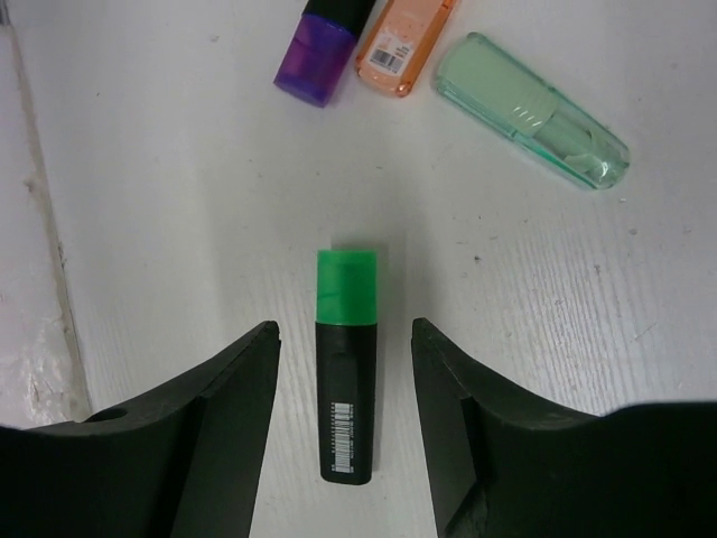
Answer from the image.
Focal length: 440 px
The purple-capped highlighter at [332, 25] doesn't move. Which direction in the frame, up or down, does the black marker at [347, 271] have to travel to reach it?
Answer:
up
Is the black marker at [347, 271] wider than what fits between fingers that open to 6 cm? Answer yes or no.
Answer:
no
